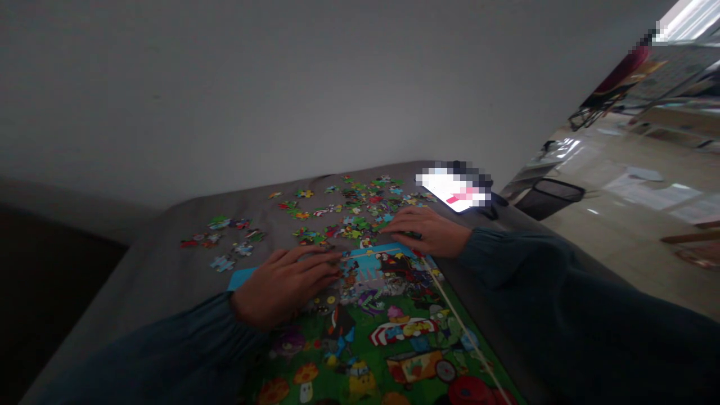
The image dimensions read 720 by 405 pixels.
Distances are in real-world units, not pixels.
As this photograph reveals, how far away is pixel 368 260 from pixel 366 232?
0.222ft

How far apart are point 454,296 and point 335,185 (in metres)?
0.35

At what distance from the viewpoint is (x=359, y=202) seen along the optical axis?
0.39 metres

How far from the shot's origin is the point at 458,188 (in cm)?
48.1

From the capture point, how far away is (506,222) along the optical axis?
0.34 metres

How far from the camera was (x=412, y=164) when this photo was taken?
490 millimetres

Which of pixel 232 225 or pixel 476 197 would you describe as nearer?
pixel 232 225

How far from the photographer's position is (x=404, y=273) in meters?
0.26

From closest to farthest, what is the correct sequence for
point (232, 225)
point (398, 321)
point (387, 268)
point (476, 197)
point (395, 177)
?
point (398, 321), point (387, 268), point (232, 225), point (476, 197), point (395, 177)

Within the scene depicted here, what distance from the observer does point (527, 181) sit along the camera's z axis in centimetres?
126.1

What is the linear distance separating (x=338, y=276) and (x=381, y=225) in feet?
0.44

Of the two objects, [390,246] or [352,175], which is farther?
[352,175]

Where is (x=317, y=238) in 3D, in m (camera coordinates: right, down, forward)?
(-0.084, 0.082, 0.317)

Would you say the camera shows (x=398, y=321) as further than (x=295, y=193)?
No

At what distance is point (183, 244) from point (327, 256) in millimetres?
268

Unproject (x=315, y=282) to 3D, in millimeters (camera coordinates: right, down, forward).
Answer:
(-59, 127, 216)

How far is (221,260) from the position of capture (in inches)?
11.39

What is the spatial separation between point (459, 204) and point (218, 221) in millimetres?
483

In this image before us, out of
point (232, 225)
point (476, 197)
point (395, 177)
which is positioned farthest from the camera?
point (395, 177)

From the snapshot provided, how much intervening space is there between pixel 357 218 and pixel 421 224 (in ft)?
0.46

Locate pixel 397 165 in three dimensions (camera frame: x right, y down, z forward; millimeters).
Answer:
(88, -136, 489)

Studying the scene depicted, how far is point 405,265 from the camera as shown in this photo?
10.80 inches

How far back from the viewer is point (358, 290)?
245mm
